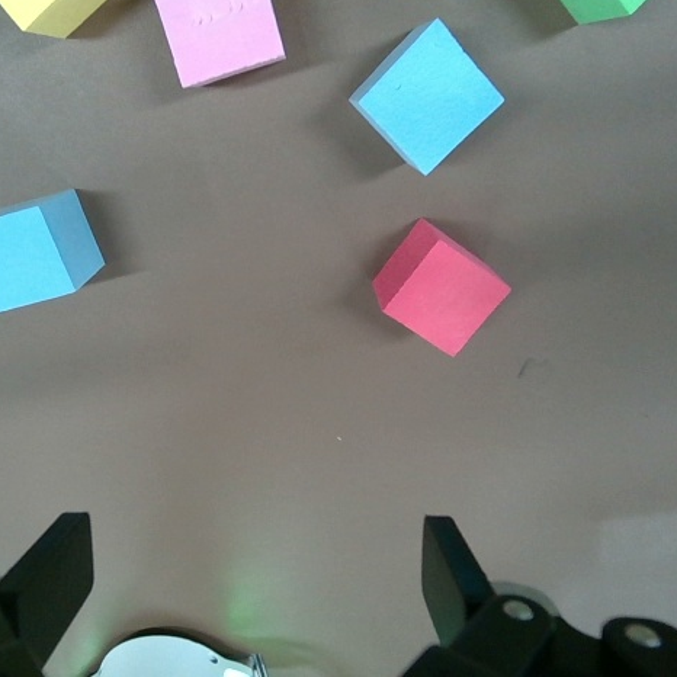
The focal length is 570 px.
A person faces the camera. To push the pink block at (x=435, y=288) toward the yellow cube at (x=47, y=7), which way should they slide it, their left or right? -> Right.
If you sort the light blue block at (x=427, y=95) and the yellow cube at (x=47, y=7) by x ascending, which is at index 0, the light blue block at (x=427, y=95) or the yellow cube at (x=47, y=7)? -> The yellow cube.
